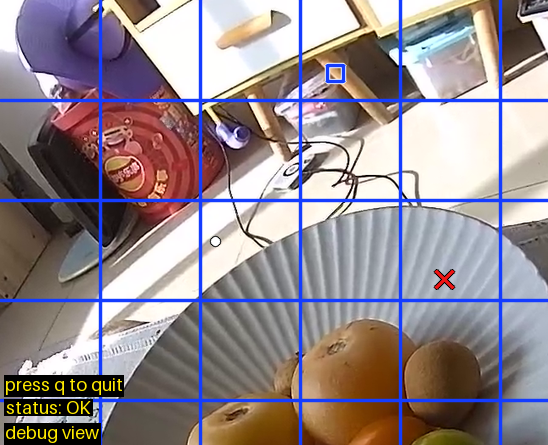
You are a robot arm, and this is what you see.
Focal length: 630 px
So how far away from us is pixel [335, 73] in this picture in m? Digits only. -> 1.1
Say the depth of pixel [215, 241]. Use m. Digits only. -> 1.2
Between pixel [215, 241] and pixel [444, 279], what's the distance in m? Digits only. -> 1.0
